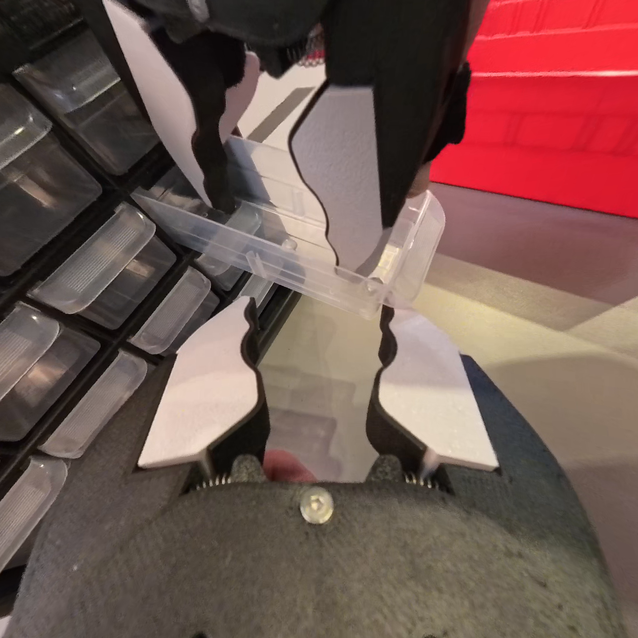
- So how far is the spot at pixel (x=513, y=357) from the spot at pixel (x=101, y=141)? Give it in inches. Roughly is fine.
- It's about 10 in.
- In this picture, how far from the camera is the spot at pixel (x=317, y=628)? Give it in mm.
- Approximately 37 mm.
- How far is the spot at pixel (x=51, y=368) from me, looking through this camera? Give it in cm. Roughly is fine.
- 12 cm.
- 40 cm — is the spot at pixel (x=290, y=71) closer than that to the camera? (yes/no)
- no
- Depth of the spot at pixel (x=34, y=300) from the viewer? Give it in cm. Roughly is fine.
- It's about 11 cm away.
